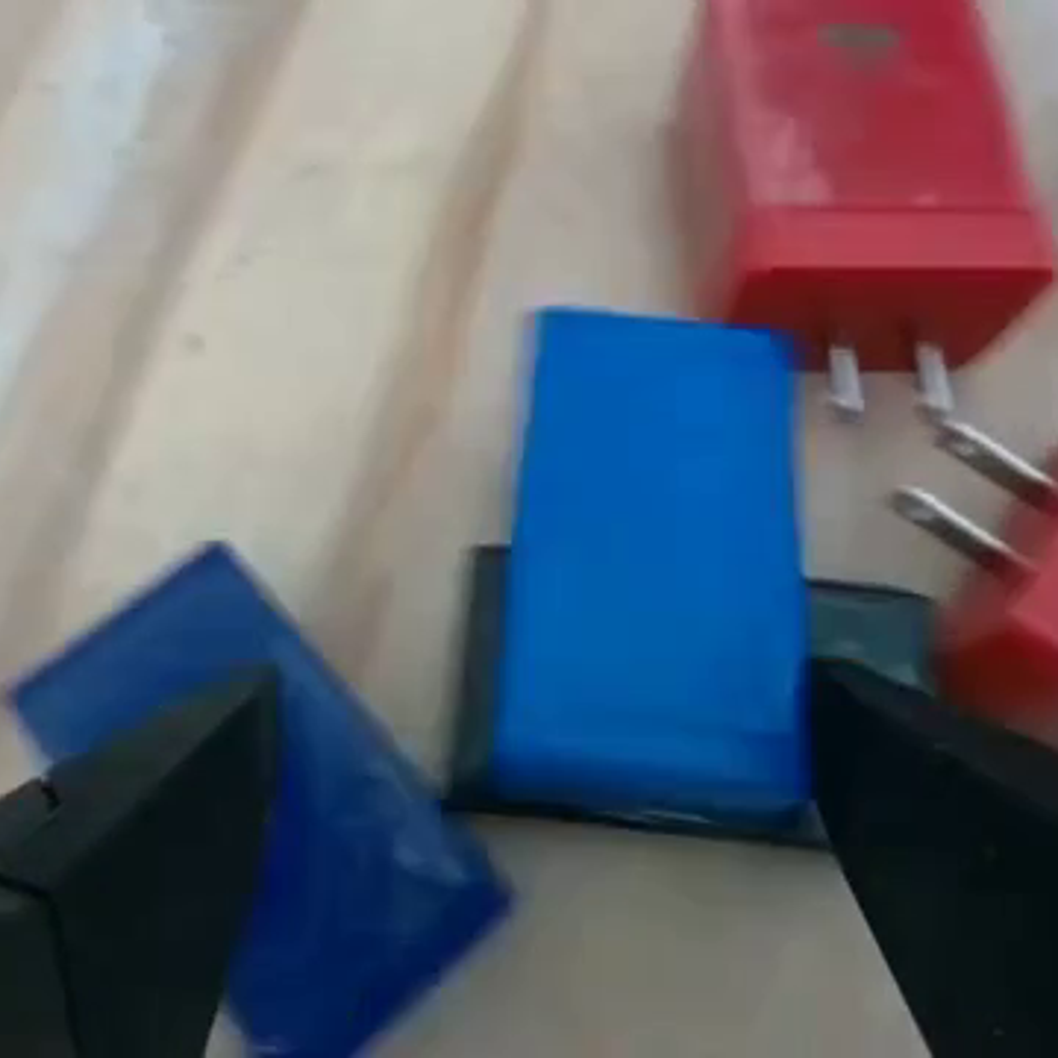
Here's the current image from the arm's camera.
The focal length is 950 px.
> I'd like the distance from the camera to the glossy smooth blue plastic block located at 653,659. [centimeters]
10.3 cm.
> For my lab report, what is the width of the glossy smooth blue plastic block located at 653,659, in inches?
1.3 in.
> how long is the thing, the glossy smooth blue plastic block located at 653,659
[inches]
2.4 in.
